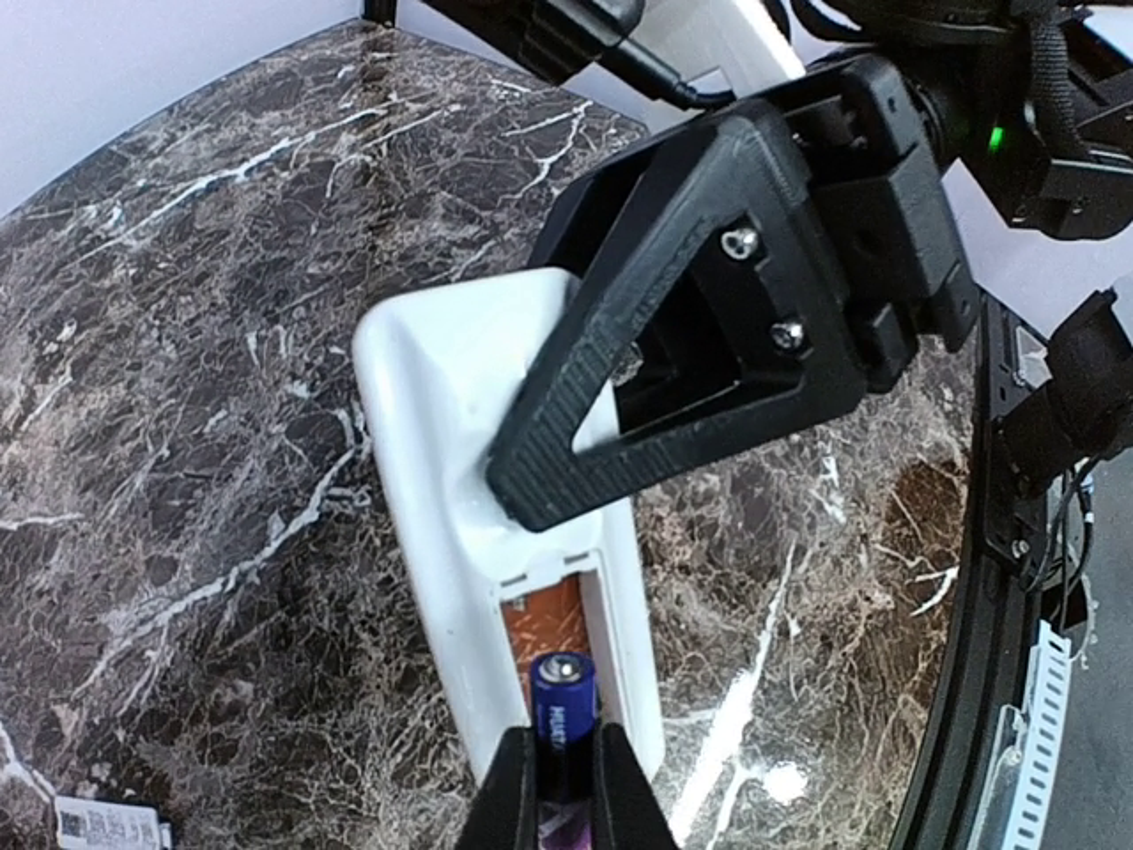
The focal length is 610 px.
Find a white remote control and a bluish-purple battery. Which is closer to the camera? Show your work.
White remote control: at (452, 408), depth ≈ 10.5 cm
Bluish-purple battery: at (565, 705), depth ≈ 8.2 cm
Comparison: 8.2 < 10.5
Closer: bluish-purple battery
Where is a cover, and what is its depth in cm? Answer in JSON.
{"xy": [107, 824], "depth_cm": 16.4}
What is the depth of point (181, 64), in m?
0.430
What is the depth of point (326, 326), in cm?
31.9
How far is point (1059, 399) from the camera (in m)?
0.306
